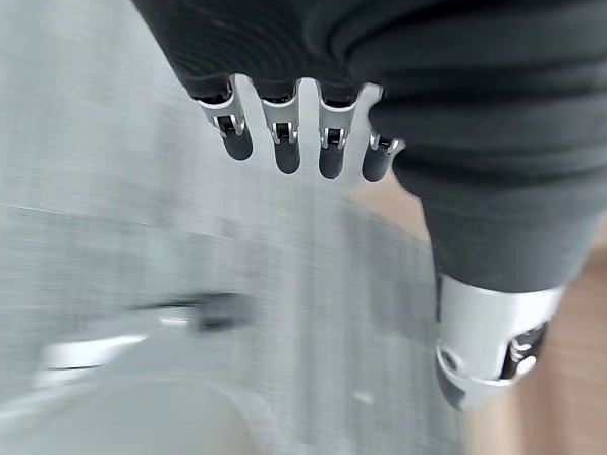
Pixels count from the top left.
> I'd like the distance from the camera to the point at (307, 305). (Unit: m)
0.648
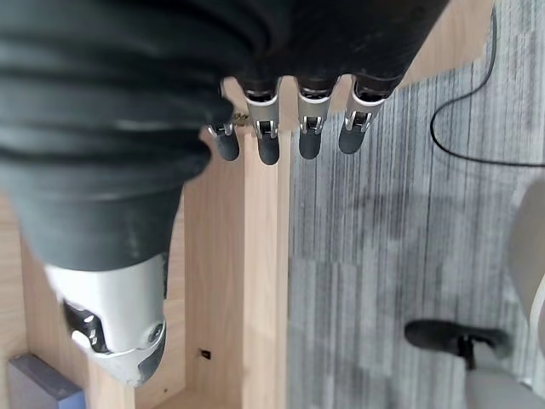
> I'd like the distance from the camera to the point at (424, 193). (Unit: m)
0.572
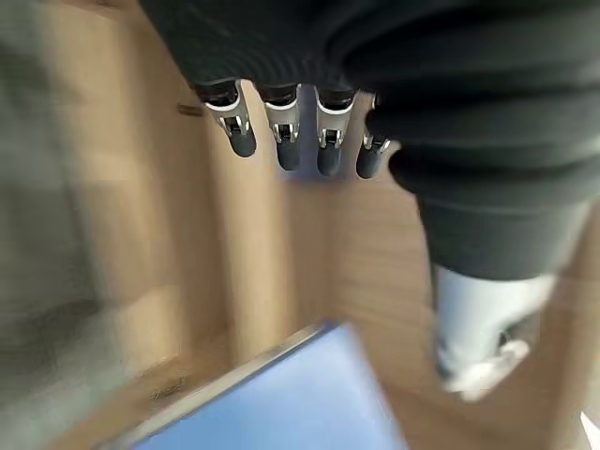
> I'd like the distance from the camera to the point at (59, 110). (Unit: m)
0.569
